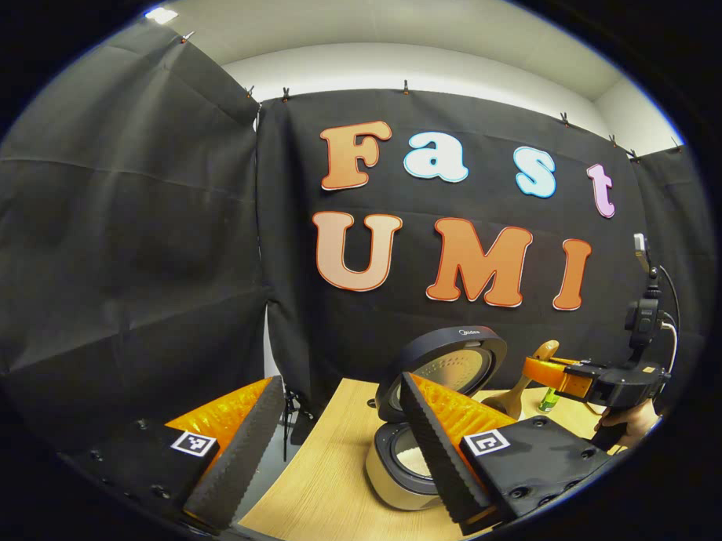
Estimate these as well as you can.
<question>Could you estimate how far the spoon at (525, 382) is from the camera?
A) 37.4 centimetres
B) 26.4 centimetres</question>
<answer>B</answer>
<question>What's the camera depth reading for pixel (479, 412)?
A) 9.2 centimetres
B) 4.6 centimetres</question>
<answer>A</answer>
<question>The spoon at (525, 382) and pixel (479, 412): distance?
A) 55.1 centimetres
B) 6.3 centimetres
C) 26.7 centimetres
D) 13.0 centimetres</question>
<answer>C</answer>
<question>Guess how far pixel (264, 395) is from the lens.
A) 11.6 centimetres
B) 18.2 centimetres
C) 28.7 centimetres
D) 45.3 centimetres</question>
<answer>A</answer>
